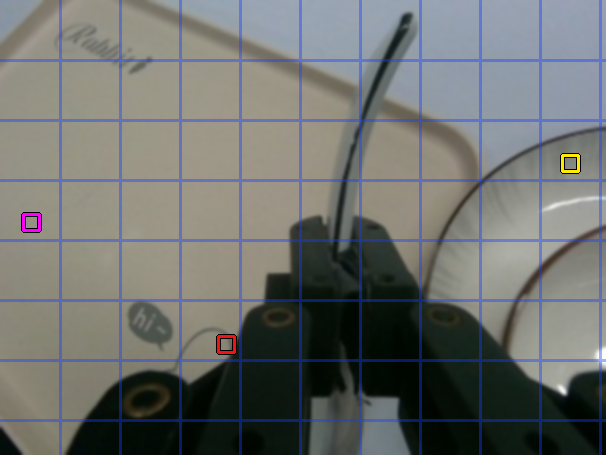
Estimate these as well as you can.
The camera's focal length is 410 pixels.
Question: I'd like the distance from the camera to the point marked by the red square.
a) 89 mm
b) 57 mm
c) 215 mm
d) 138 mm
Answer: c

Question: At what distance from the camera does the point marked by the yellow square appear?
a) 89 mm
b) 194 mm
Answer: b

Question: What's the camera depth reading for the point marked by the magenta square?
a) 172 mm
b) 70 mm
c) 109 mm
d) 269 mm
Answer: d

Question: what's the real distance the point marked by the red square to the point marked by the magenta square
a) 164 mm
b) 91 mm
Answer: a

